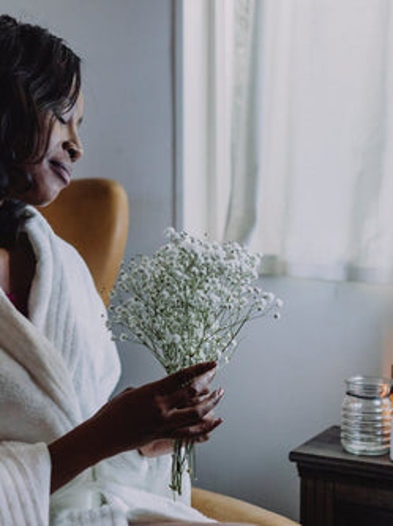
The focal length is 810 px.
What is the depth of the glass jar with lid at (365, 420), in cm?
139.4
